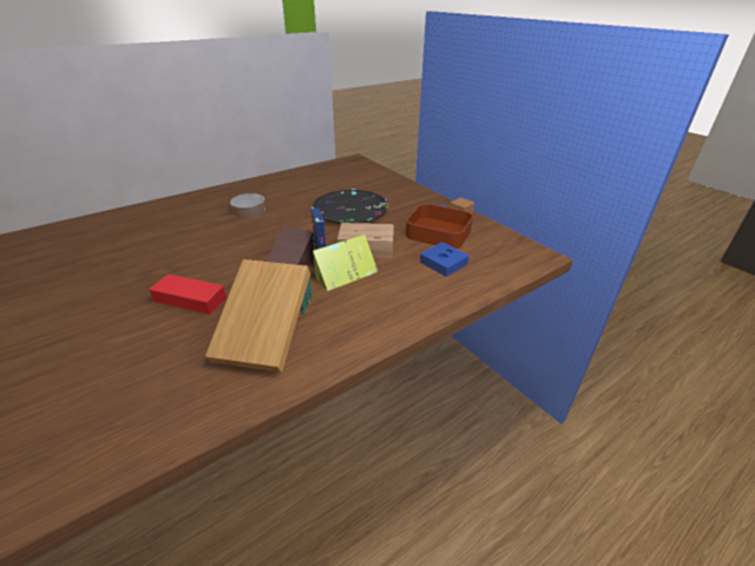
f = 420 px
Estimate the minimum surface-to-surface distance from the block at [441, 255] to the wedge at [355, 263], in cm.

9

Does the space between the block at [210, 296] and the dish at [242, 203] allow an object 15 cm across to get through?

yes

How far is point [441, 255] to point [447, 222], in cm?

17

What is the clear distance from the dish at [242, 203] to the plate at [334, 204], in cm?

11

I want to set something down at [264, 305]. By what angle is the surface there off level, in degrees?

24

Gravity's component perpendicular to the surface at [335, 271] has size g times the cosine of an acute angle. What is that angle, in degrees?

53

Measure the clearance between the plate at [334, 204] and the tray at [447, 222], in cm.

7

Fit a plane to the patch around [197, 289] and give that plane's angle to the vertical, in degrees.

90

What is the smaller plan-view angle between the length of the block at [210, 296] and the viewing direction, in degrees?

73

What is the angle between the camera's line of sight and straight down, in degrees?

54

